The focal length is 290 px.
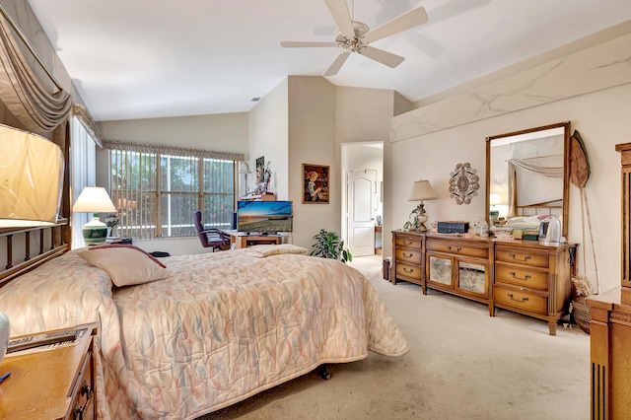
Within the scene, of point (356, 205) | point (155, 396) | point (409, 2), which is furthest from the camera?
point (356, 205)

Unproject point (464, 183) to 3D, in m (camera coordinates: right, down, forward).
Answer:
(1.99, -0.35, 3.89)

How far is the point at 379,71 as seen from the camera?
4.44m

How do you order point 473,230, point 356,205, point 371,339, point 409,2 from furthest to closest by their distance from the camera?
point 356,205 → point 473,230 → point 409,2 → point 371,339

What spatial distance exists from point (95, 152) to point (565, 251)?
667cm

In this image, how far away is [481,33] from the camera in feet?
10.7

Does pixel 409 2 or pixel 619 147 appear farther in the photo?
pixel 409 2

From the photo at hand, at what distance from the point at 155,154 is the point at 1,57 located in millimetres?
4692

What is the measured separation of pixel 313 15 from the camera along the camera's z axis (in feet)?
9.77

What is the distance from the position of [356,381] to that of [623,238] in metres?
1.61

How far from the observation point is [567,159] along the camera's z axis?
297 cm

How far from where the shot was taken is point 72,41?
2.63 metres

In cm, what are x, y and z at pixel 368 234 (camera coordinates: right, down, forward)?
(127, 58, 700)

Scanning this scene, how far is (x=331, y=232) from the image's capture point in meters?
5.17

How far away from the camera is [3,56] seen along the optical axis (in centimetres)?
126

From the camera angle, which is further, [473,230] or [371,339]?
[473,230]

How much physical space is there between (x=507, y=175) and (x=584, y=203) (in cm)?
78

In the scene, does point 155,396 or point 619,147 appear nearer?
point 619,147

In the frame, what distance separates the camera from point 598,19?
9.55 feet

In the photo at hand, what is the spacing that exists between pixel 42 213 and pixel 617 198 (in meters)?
3.99

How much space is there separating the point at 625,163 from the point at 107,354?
2180mm

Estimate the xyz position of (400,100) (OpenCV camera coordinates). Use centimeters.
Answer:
(150, -194, 514)

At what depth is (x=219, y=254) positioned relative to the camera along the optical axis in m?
2.66
